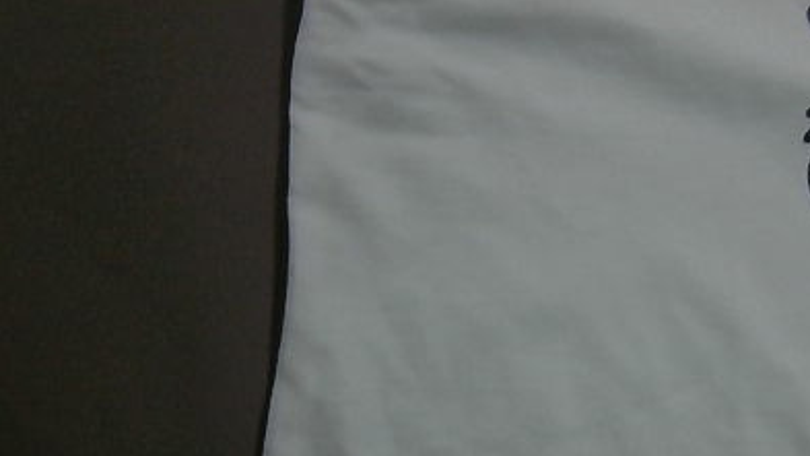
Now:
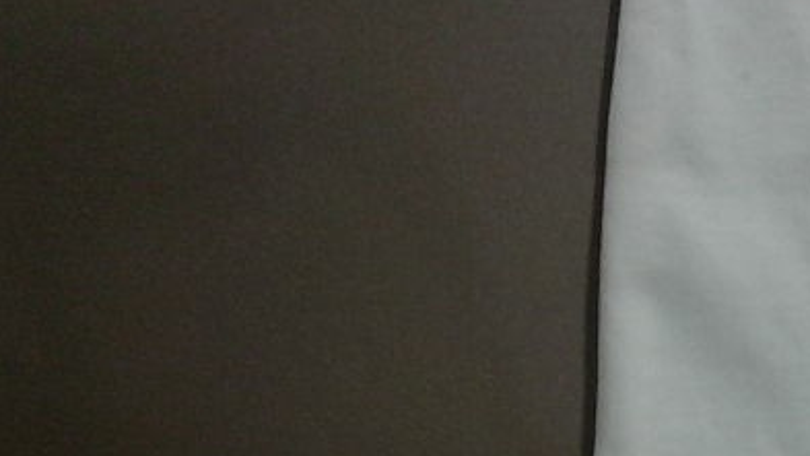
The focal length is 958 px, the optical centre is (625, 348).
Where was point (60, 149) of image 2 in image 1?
out of view
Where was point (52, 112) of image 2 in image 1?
out of view
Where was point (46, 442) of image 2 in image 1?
out of view
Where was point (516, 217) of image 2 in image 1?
out of view
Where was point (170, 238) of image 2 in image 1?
out of view
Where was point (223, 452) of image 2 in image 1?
out of view
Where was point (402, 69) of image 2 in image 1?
out of view
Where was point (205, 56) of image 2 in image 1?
out of view
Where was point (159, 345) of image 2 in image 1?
out of view
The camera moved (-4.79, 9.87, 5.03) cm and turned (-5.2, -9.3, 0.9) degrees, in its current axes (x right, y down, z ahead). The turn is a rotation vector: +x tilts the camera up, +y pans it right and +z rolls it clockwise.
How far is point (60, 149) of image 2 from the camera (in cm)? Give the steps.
In image 1: out of view, so can't triangulate
Depth by eye ≈ 15.8 cm
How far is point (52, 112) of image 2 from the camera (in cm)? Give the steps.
In image 1: out of view, so can't triangulate
Depth by eye ≈ 15.8 cm
